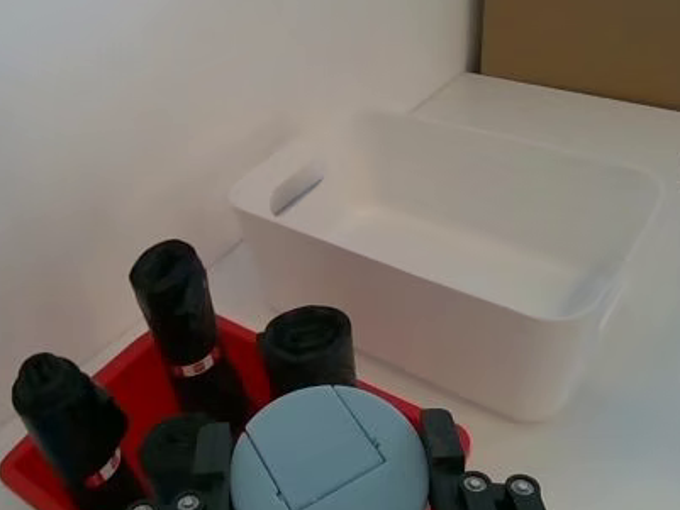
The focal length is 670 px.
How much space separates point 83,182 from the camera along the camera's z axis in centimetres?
50.9

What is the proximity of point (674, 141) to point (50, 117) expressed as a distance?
674 mm

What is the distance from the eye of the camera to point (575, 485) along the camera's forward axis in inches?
17.76

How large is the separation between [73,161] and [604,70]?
67.6cm

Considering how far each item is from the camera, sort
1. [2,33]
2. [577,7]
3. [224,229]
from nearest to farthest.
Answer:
[2,33] → [224,229] → [577,7]

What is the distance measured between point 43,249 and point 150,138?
12.7 centimetres

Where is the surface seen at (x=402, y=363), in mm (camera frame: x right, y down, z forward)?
(47, 82, 519)

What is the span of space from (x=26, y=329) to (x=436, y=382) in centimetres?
31.7

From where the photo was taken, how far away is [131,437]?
48.0 centimetres

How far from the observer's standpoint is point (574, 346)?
0.427 metres

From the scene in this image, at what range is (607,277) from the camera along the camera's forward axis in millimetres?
580

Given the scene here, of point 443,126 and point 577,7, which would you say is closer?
point 443,126

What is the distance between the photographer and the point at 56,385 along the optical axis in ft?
1.086

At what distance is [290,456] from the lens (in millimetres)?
170

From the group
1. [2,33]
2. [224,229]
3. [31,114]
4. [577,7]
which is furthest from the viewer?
[577,7]

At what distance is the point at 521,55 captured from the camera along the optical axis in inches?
36.11

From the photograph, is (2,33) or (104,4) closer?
(2,33)

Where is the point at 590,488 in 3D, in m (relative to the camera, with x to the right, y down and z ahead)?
(0.162, 0.151, 0.449)

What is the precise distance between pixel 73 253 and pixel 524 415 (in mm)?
361

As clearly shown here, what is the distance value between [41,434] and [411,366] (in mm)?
272

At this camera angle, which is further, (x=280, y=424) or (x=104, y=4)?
(x=104, y=4)

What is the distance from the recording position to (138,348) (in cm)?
47.9

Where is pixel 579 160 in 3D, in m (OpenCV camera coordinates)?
(0.193, -0.077, 0.549)
